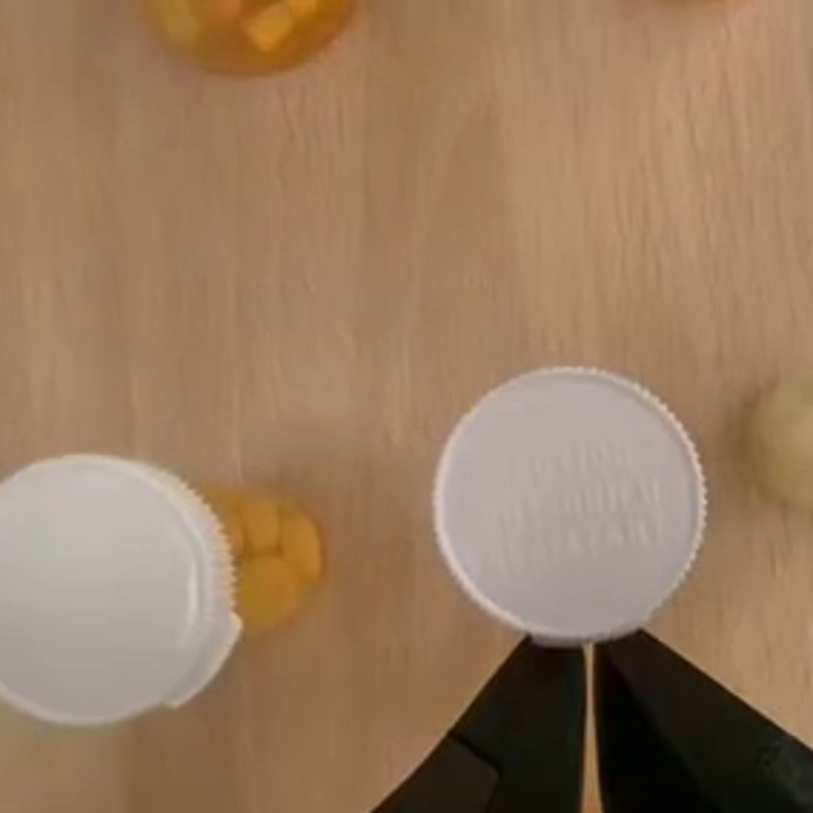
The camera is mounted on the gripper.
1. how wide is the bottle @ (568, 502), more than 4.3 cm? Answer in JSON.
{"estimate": false}
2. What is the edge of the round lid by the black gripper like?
Its edge has fine ridges all the way around.
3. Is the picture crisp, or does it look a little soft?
It looks a little soft, with fine details blurred.
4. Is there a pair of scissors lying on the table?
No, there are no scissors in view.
